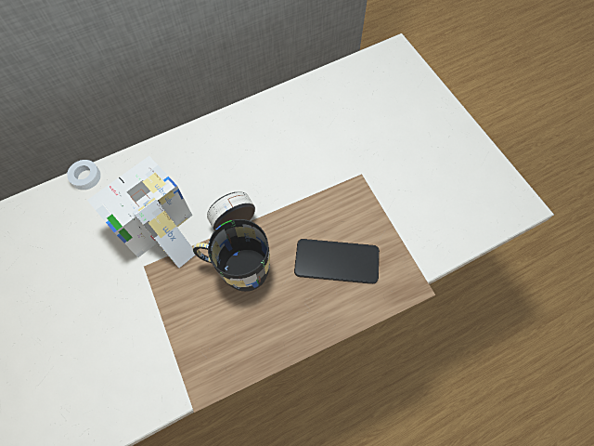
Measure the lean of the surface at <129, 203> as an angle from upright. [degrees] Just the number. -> 90
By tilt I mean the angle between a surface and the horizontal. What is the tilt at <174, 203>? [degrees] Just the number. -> 90
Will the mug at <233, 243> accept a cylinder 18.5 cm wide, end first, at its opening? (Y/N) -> N
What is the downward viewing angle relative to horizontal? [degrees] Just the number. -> 66
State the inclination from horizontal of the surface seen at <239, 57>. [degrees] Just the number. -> 90
